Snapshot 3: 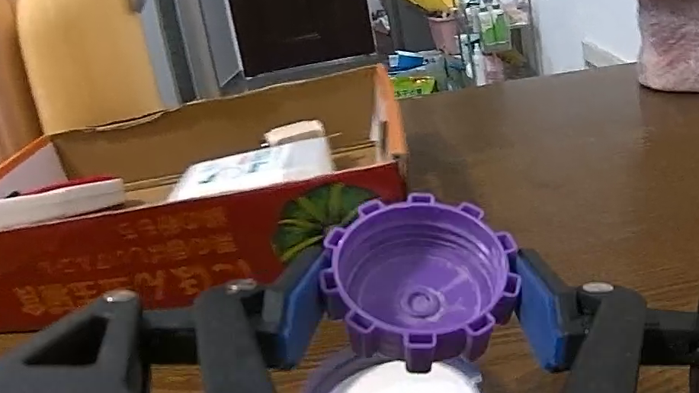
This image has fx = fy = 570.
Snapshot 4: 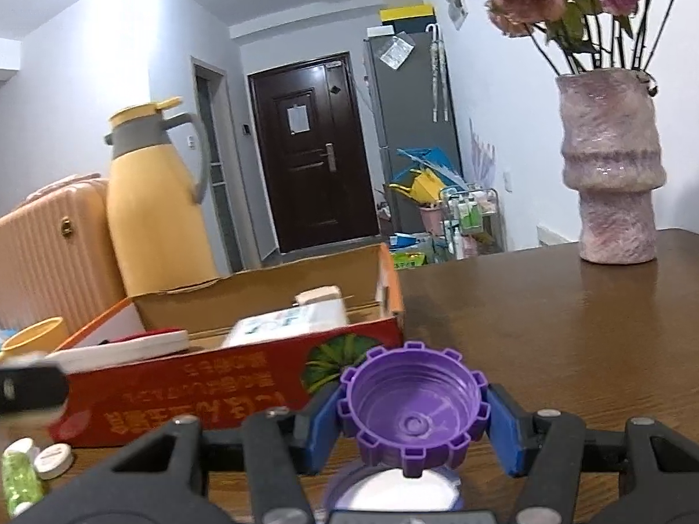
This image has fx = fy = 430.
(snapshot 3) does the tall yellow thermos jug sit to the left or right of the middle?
Left

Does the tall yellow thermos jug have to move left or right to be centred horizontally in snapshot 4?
Right

